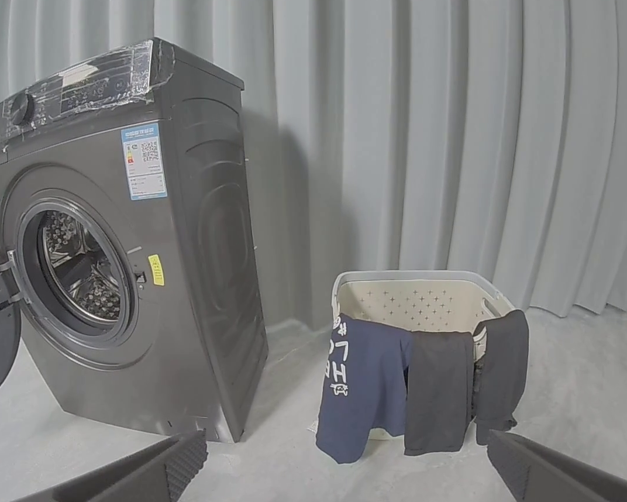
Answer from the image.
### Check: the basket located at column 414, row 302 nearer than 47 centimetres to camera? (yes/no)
no

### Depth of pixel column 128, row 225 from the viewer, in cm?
47.3 centimetres

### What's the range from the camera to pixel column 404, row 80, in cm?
85.0 centimetres

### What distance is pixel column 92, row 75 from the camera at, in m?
0.388 metres

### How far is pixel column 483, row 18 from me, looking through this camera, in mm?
759 millimetres

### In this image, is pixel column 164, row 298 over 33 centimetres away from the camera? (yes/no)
yes

